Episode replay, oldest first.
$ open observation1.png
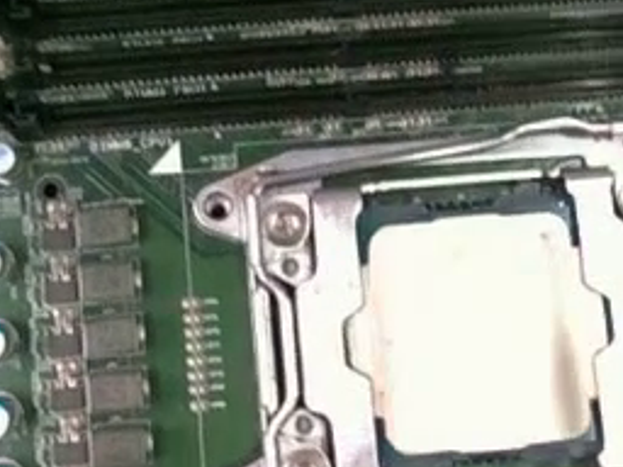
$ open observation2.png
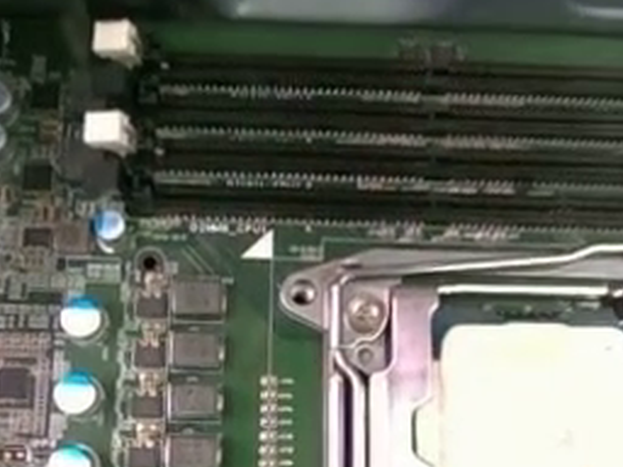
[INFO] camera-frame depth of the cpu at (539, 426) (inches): 7.7
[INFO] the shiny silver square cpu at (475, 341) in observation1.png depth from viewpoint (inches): 7.2
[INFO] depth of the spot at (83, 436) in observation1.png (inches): 7.2
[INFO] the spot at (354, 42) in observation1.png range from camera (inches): 7.6
